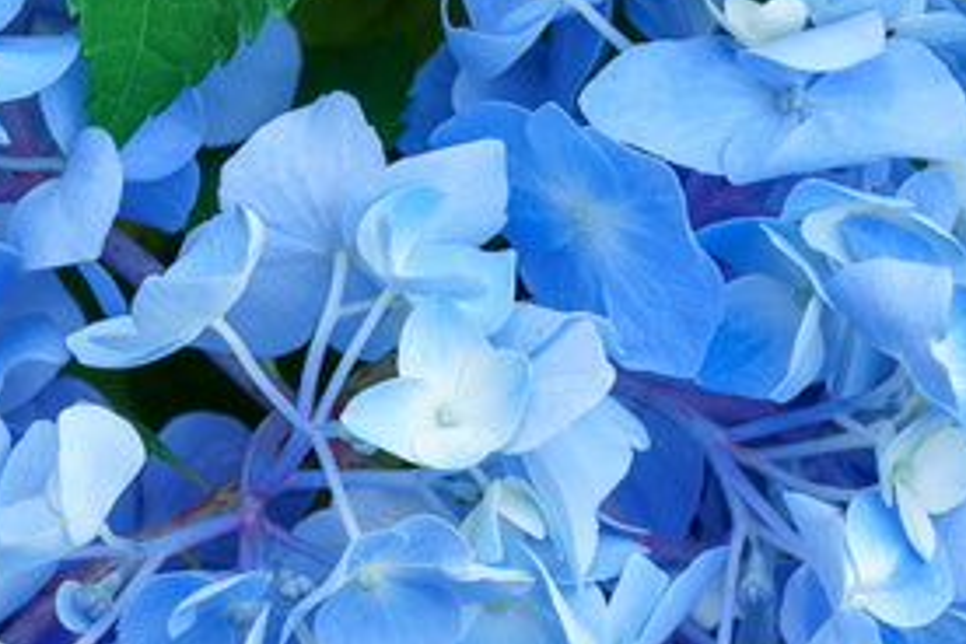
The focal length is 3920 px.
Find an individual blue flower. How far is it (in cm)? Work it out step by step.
Location: (603, 236)
Endpoints: (498, 106), (701, 362)
Size in pixels = √((701 − 498)² + (362 − 106)²) = 327 px
True size ≈ 3.3 cm
Distance from the camera = focal length × true size ÷ size in pixels = 3920 × 3.3 ÷ 327 = 39.6 cm
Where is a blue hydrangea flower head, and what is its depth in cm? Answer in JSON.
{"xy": [281, 537], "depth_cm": 39.2}
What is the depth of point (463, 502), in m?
0.386
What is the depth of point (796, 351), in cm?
39.0
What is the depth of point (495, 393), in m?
0.375
